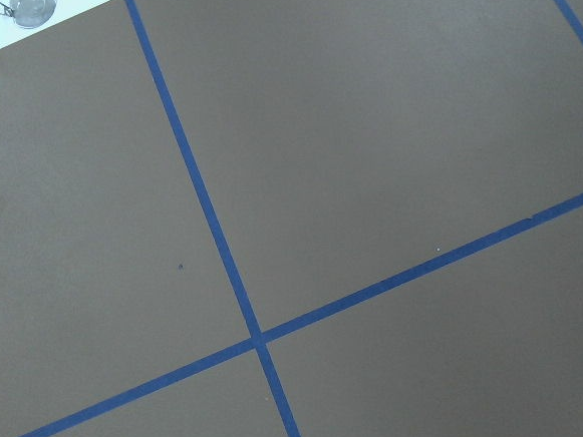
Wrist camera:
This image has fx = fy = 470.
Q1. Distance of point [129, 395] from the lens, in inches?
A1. Point [129, 395] sits 16.3in from the camera.

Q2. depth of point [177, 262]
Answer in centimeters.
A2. In this image, the depth of point [177, 262] is roughly 43.7cm.

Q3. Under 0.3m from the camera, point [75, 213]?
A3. no

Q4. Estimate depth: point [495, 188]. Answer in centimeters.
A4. Point [495, 188] has a depth from the camera of 42.2cm.

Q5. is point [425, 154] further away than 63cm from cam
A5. no

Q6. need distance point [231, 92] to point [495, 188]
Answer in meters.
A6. distance from point [231, 92] to point [495, 188] is roughly 0.269m

